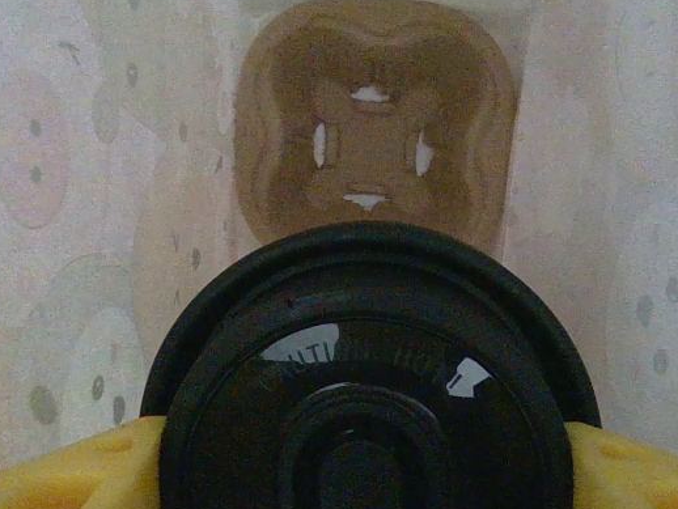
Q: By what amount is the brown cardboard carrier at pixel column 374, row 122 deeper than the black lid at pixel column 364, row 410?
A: Approximately 15.0 centimetres.
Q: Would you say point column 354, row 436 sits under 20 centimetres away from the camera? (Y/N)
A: Y.
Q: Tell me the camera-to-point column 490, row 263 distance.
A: Approximately 9.0 centimetres.
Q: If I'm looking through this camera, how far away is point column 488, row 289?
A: Approximately 9.1 centimetres.
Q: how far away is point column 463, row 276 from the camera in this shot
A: Approximately 9.1 centimetres.
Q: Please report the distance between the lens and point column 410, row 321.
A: Approximately 7.7 centimetres.
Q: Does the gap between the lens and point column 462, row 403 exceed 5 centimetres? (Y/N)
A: Y.
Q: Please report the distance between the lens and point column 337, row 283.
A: Approximately 8.2 centimetres.
